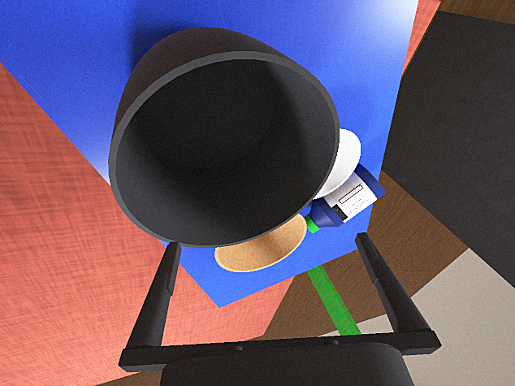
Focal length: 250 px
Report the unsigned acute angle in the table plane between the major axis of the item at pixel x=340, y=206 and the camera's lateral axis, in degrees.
About 38°
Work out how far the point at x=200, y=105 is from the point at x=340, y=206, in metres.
About 0.243 meters
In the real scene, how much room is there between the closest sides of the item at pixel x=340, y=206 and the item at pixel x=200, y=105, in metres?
About 0.137 meters
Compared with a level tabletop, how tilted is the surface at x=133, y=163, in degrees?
About 86°
